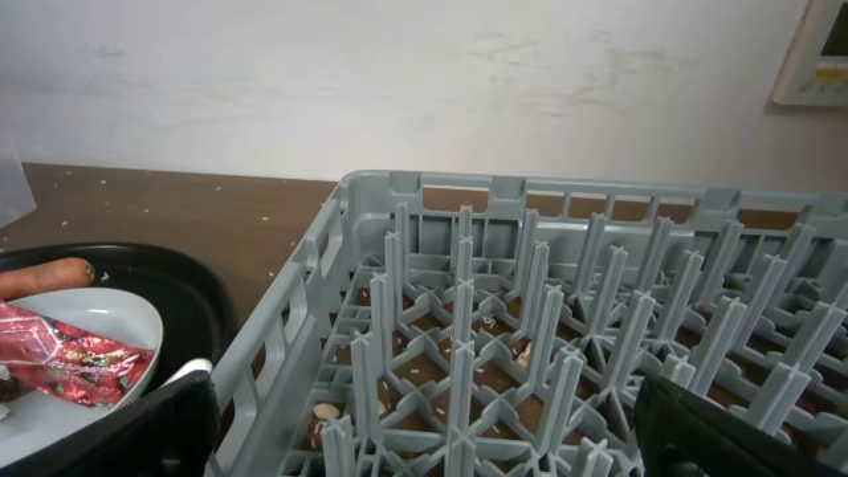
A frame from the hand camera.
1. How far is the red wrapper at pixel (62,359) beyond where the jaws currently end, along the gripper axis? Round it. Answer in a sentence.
Moving straight along its axis, the tool tip reaches the level of the red wrapper at pixel (62,359) after 16 centimeters.
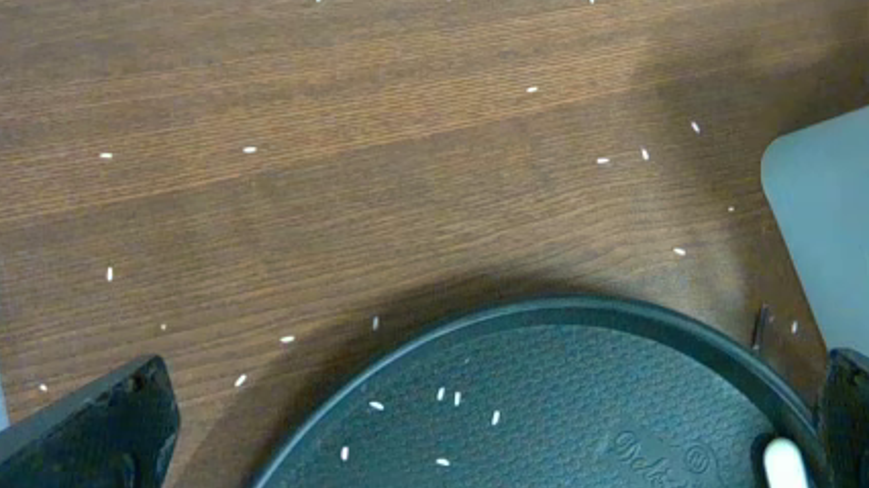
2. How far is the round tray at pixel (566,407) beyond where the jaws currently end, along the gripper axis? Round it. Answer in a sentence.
Moving straight along its axis, the tool tip reaches the level of the round tray at pixel (566,407) after 18 centimeters.
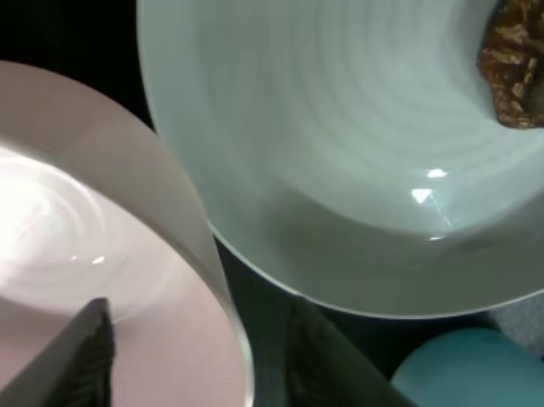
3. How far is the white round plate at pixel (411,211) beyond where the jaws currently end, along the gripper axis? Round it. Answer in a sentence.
Moving straight along its axis, the tool tip reaches the level of the white round plate at pixel (411,211) after 7 centimeters.
